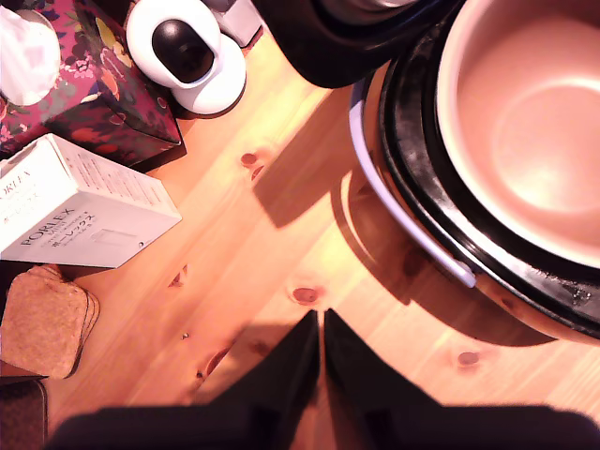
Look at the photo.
Question: The spot at (370, 400) is how far from the camera?
(A) 0.019 m
(B) 0.080 m
(C) 0.039 m
(D) 0.163 m
Answer: (B)

Question: what is distance of the spot at (129, 424) to the camera
(A) 0.056 m
(B) 0.031 m
(C) 0.185 m
(D) 0.102 m
Answer: (A)

Question: what is distance of the spot at (362, 413) to the camera
(A) 0.151 m
(B) 0.076 m
(C) 0.107 m
(D) 0.213 m
Answer: (B)

Question: Depth estimate for the spot at (291, 398), please.
(A) 0.026 m
(B) 0.082 m
(C) 0.014 m
(D) 0.046 m
Answer: (B)

Question: closest to cam between the spot at (399, 401) and the spot at (432, 415)?
(A) the spot at (432, 415)
(B) the spot at (399, 401)
Answer: (A)

